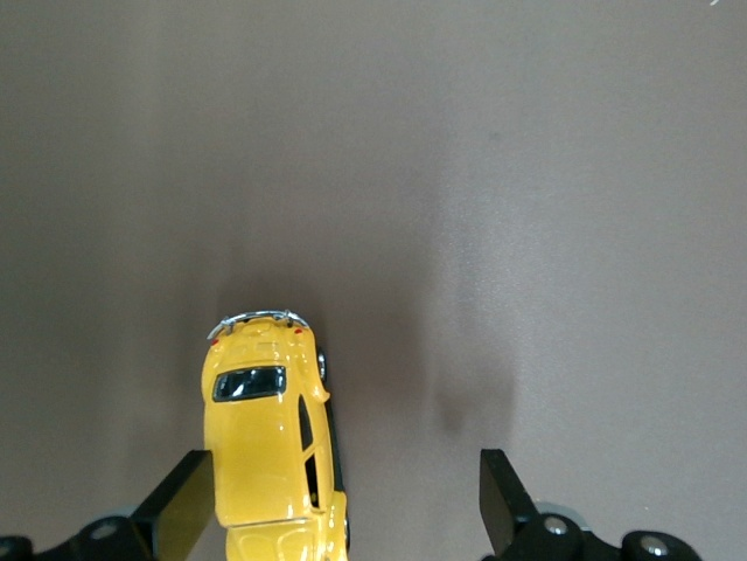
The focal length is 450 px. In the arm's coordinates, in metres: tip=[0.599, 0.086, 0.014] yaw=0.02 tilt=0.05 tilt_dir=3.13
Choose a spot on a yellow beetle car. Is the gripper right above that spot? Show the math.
Yellow beetle car: pixel (271, 438)
Spot straight below the gripper: (353, 438)
Gap right in the image ≈ -0.024 m
Gap up in the image ≈ 0.013 m
Image right, in the arm's axes = (cos(yaw), sin(yaw)) = (cos(0.02), sin(0.02)) = (1.000, 0.020)
Image up, in the arm's axes = (-sin(yaw), cos(yaw)) = (-0.020, 1.000)
Move = gap right × image right + gap up × image up = -0.024 × (1.000, 0.020) + 0.013 × (-0.020, 1.000) = (-0.024, 0.013) m
Target = tip + move = (0.599, 0.086) + (-0.024, 0.013) = (0.575, 0.099) m
Length of the move = √((-0.024)² + 0.013²) = 0.027 m
Lined up (within 0.02 m)? 0.027 ≥ 0.02, so no
